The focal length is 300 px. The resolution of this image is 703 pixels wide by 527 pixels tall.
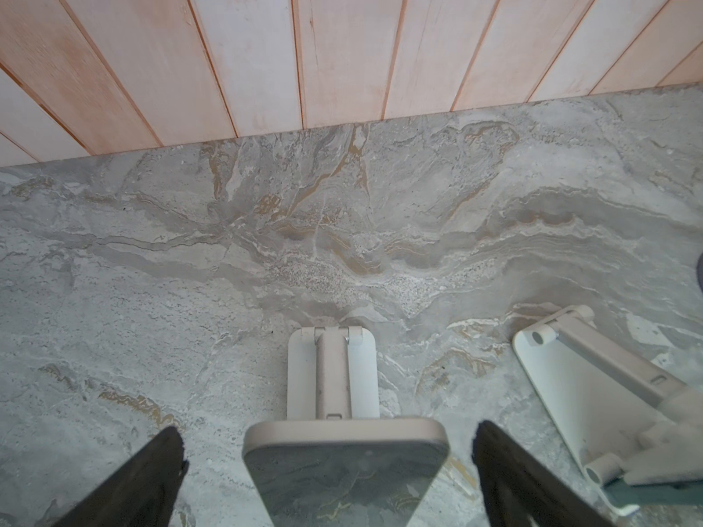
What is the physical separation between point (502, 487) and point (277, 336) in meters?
0.179

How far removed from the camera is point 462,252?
26.2 centimetres

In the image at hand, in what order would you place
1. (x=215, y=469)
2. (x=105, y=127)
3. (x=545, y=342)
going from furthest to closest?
(x=105, y=127) → (x=545, y=342) → (x=215, y=469)

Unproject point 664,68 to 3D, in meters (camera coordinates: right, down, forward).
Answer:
(0.297, -0.174, 0.316)

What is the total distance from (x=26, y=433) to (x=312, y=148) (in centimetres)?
31.1

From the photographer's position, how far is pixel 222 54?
0.215m

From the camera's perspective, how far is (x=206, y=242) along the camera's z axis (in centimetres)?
24.8

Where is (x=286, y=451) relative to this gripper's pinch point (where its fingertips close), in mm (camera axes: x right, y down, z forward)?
(-13, 3, 0)

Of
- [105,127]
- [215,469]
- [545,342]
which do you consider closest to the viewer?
[215,469]

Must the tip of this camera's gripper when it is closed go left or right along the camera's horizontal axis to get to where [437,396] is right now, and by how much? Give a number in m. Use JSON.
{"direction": "right", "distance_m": 0.072}

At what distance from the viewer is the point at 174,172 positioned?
0.266 meters

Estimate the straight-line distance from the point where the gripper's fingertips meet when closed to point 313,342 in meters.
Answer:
0.130

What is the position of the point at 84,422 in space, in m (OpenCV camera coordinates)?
(-0.199, 0.111, 0.200)

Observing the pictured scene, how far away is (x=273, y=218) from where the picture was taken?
259mm

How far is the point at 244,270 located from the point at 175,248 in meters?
0.064

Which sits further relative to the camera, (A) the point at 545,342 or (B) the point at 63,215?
(B) the point at 63,215

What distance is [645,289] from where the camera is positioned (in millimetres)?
265

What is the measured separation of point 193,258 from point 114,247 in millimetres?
71

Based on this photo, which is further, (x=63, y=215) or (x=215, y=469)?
(x=63, y=215)

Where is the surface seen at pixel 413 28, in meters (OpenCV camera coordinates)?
(0.045, -0.164, 0.230)

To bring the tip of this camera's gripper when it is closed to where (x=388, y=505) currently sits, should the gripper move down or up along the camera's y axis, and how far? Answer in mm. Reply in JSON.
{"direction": "down", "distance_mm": 41}

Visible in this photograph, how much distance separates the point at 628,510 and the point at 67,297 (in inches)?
16.95

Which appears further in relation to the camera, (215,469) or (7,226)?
(7,226)

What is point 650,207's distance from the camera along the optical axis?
289 mm

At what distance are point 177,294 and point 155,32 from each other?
0.175 meters

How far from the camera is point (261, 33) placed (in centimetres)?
20.9

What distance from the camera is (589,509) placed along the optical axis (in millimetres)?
64
